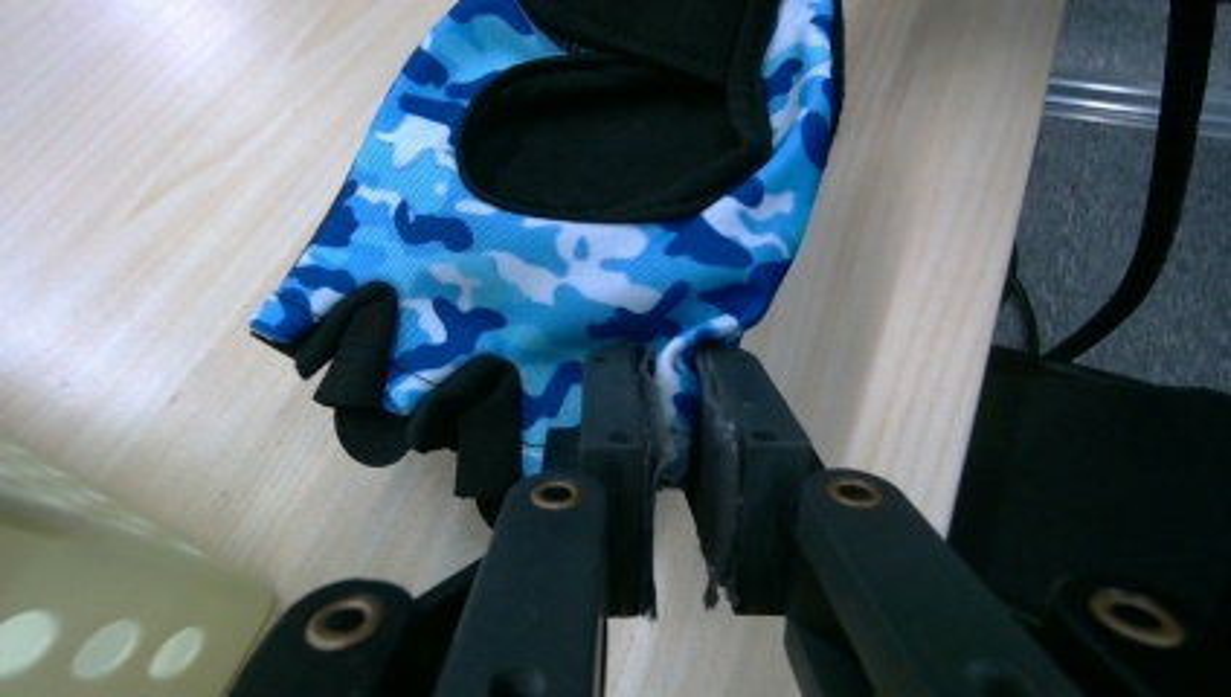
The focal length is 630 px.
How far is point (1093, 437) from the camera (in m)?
0.23
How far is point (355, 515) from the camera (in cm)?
14.8
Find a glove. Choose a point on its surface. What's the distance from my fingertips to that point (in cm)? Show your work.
Where the fingertips would meet: at (669, 390), depth ≈ 11.4 cm
Glove: at (570, 210), depth ≈ 9.2 cm
Ahead = object depth - fingertip depth = 9.2 - 11.4 = -2.2 cm
Right of the fingertips ≈ -1.6 cm
Down from the fingertips ≈ -2.8 cm
Distance = √(ahead² + right² + down²) = √((-2.2)² + (-1.6)² + (-2.8)²) = 3.9 cm
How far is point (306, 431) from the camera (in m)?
0.16
